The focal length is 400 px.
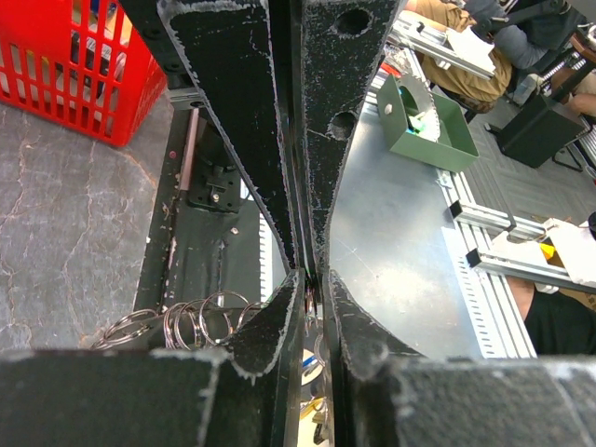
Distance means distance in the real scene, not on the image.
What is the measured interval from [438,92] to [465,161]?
2.977ft

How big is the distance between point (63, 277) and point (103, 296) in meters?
0.044

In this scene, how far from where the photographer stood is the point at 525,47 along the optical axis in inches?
51.09

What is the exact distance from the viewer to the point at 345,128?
0.114m

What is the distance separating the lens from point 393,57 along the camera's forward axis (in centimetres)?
107.0

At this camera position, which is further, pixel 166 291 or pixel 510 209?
pixel 510 209

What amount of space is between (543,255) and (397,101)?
45.6 centimetres

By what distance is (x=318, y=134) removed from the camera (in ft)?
0.372

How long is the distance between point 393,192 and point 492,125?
2.866 metres

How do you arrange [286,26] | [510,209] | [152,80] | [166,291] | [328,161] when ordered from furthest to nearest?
[510,209], [152,80], [166,291], [328,161], [286,26]

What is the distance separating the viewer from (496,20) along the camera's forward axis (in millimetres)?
1240

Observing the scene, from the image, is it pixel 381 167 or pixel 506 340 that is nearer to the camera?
pixel 506 340

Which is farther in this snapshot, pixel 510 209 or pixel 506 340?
pixel 510 209

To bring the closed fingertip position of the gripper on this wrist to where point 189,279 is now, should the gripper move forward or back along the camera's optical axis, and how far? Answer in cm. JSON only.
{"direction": "forward", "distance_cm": 32.7}

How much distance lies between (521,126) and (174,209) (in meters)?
3.063

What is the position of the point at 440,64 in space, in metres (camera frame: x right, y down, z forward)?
(0.467, -0.519, 1.286)

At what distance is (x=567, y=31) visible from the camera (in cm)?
125.0

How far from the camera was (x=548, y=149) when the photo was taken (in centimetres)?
294.2

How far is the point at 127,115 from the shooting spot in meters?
0.489

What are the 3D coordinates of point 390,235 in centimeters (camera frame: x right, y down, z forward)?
(15.6, 2.0, 66.8)

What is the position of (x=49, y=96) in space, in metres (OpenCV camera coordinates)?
(-0.298, -0.153, 0.497)

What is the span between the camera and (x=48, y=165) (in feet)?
1.609

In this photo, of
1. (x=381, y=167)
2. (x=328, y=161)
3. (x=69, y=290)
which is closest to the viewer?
(x=328, y=161)

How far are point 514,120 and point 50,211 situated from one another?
328.3 centimetres

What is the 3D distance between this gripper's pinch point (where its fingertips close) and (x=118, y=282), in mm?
358

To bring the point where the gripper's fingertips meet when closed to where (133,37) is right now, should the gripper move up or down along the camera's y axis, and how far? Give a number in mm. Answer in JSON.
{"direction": "up", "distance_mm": 201}

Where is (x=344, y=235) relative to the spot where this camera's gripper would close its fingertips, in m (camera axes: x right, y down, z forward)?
(0.066, -0.001, 0.475)
